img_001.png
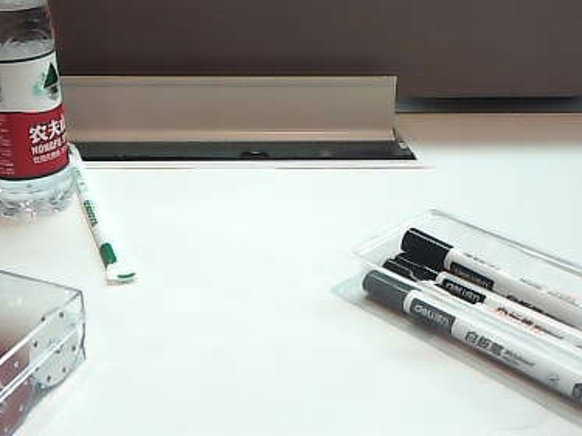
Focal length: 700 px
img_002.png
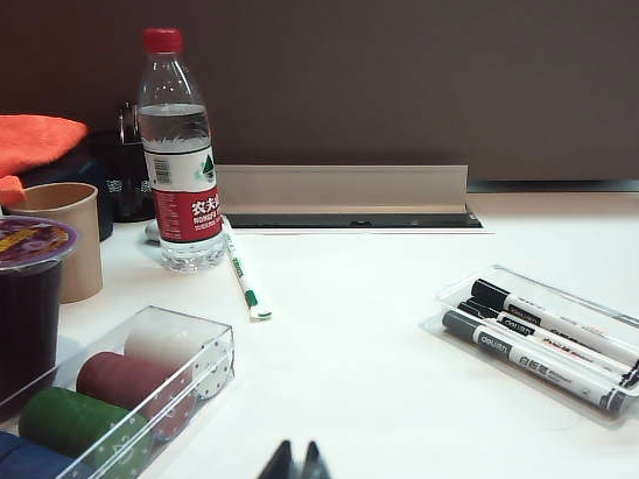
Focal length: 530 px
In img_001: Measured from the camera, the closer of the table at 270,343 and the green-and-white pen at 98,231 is the table.
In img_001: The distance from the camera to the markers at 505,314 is 409 millimeters.
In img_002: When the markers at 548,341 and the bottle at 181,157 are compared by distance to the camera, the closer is the markers.
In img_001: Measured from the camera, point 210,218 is 538 millimeters away.
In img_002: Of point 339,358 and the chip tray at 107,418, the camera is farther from point 339,358.
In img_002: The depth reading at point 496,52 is 666 millimeters.
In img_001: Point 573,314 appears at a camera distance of 403 millimeters.
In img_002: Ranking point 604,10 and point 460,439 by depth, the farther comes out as point 604,10.
